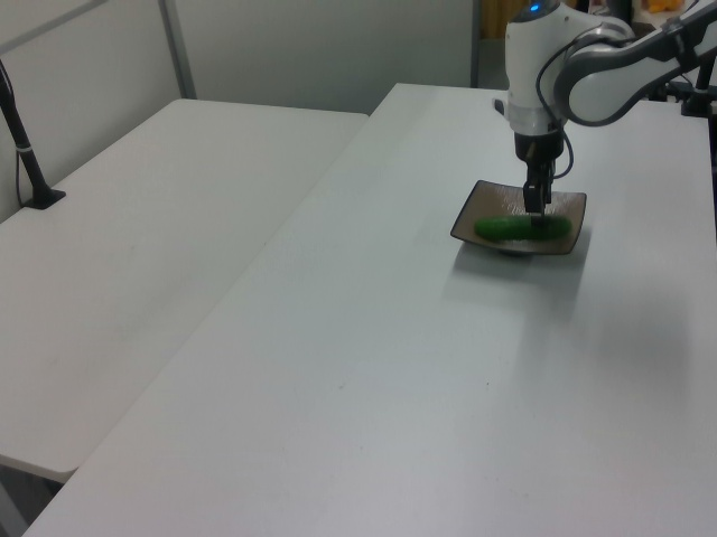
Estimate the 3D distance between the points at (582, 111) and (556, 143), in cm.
16.2
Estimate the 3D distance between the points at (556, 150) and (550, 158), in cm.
1.4
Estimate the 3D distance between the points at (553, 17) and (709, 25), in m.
0.200
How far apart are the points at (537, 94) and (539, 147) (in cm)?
9.2
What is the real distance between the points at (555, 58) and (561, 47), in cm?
1.7
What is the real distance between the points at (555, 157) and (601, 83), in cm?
21.2
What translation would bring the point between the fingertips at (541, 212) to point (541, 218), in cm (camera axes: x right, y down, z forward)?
-1.0, 1.4, -3.6
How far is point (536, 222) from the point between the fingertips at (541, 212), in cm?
4.2
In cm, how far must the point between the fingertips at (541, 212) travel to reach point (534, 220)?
4.3
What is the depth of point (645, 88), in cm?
86.6
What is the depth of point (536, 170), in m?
1.083
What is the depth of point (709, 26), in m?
0.807
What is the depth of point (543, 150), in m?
1.057
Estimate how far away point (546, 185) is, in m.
1.106
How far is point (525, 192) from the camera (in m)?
1.083
